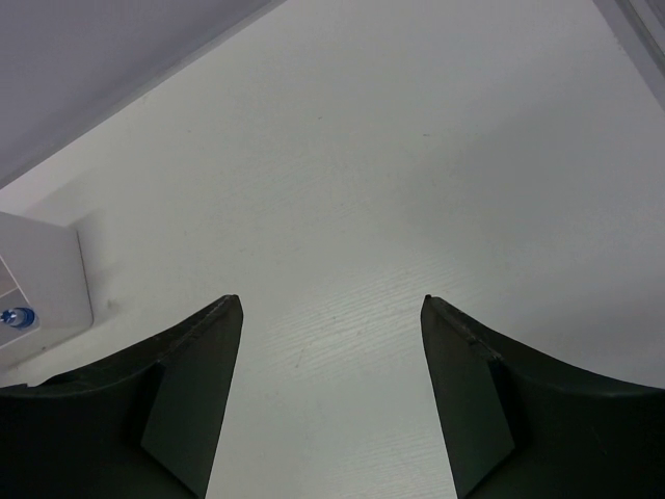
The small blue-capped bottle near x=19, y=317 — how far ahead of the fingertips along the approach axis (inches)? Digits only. 5.6
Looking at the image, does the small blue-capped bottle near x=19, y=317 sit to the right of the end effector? Nope.
